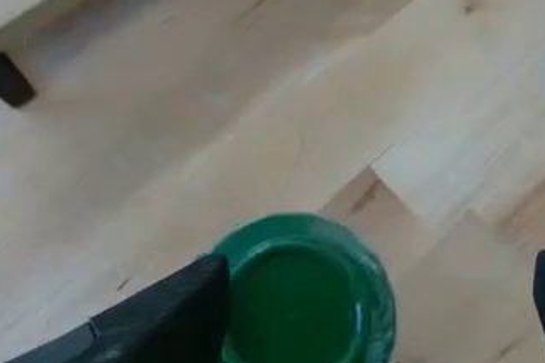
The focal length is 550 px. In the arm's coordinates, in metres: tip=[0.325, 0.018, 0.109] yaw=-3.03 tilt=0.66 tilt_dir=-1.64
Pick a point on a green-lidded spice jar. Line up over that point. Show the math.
Green-lidded spice jar: at (294, 318)
Going straight down, the gripper lands at: (367, 283)
Offset right in the picture ~ -0.015 m
Offset up in the picture ~ -0.007 m
Picture right, in the arm's axes = (cos(yaw), sin(yaw)) = (cos(-3.03), sin(-3.03)) = (-0.994, -0.111)
Picture up, in the arm's axes = (-sin(yaw), cos(yaw)) = (0.111, -0.994)
Move = offset right * picture right + offset up * picture up = -0.015 * (-0.994, -0.111) + (-0.007) * (0.111, -0.994) = (0.014, 0.009) m
Target = tip + move = (0.325, 0.018) + (0.014, 0.009) = (0.339, 0.027) m
Length of the move = sqrt(0.014**2 + 0.009**2) = 0.017 m
Lined up before the move (within 0.02 m)? 0.017 < 0.02, so yes
